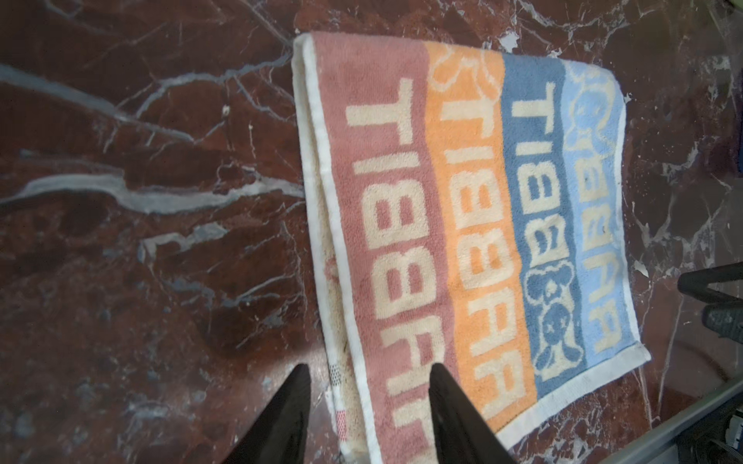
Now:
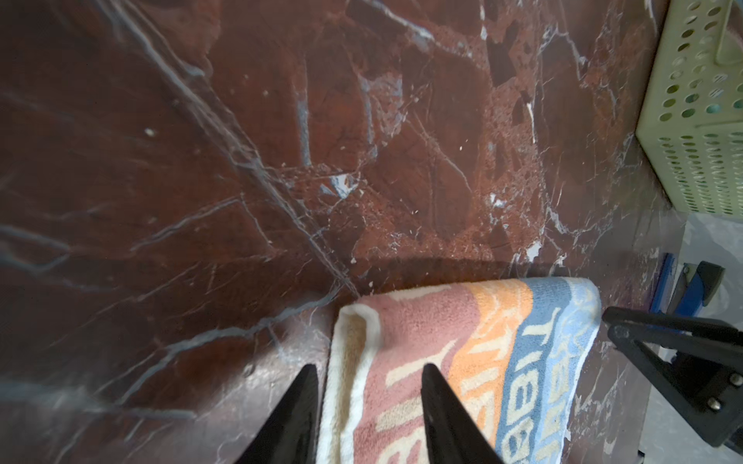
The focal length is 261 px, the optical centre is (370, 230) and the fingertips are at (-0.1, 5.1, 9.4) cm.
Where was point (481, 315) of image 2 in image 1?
[430, 55]
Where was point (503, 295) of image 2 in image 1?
[458, 47]
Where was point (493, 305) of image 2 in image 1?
[444, 49]
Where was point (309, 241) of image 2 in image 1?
[252, 11]
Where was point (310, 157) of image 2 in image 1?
out of view
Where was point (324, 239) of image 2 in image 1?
[265, 10]
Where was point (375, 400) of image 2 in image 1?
[342, 136]
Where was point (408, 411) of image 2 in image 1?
[384, 161]
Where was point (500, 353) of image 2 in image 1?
[485, 125]
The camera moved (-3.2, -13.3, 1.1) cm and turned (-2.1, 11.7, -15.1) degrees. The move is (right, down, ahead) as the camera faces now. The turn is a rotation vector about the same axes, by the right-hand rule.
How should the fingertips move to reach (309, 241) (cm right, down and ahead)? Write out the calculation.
Same point in image 1: (252, 11)
Lens distortion: small
Without the rotation = (252, 11) rotated by (2.1, -11.7, 15.1) degrees = (250, -64)
Shift in y = -64 - 241 = -305 px
Pixels from centre = -64 - 230 = -294 px
Depth = (focal length * move down - pixels from centre * move ahead) / shift = (261 * (-13.3) - (-294) * 1.1) / (-305) = (-3471.3 - (-323.4)) / (-305) = -3147.9 / (-305) = 10.3 cm
Right of the camera = (x - centre x) * depth / focal length = (309 - 370) * 10.3 / 261 = -2.4 cm
Down from the camera = (y - centre y) * depth / focal length = (241 - 230) * 10.3 / 261 = 0.4 cm
From the fingertips = (right, down, depth) - fingertips = (-2.4, 0.4, 10.3) - (-0.1, 5.1, 9.4) = (-2.3, -4.7, 0.9) cm
Would closing now pinch that exact spot? no
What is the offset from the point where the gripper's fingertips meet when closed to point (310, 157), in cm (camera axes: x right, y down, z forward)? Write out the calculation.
Same point in image 1: out of view, so can't triangulate
Depth by eye ~ 10.5 cm
Right of the camera = (x - centre x) * depth / focal length = (310 - 370) * 10.5 / 261 = -2.4 cm
Down from the camera = (y - centre y) * depth / focal length = (157 - 230) * 10.5 / 261 = -2.9 cm
From the fingertips = (right, down, depth) - fingertips = (-2.4, -2.9, 10.5) - (-0.1, 5.1, 9.4) = (-2.3, -8.0, 1.1) cm
Would closing now pinch that exact spot? no
